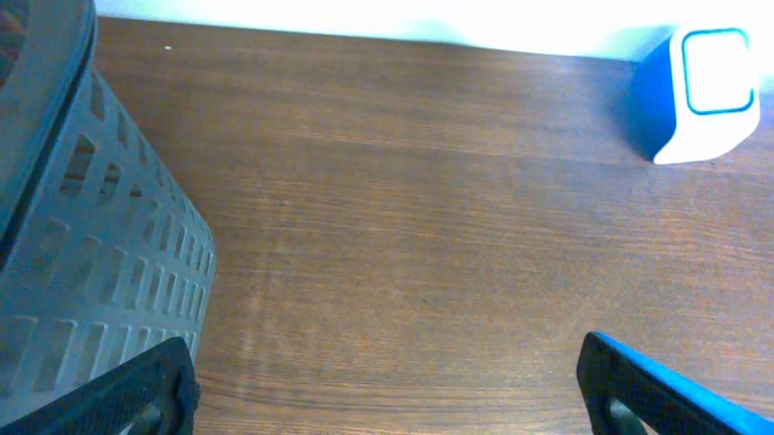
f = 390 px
### Is the grey slotted basket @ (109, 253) left or right of the gripper, and by how much?
[1] right 13.8 centimeters
[2] left 13.8 centimeters
2

### How far is the grey slotted basket beyond where the jaws currently end, along the gripper axis?
[1] 2.6 centimeters
[2] 4.1 centimeters
[3] 6.2 centimeters
[4] 9.5 centimeters
4

